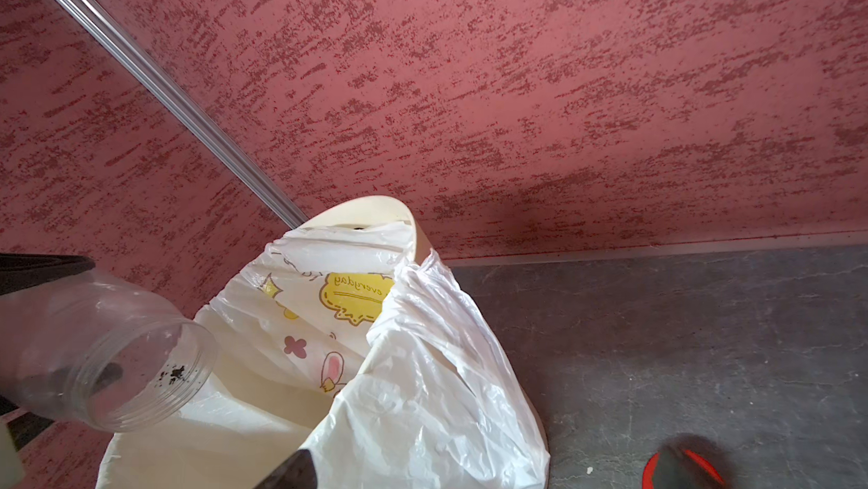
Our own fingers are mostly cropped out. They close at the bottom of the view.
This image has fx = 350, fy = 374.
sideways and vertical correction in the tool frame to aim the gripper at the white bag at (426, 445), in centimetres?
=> Left by 3.1 cm, down by 7.5 cm
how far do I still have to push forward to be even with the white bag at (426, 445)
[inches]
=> Approximately 2.7 in
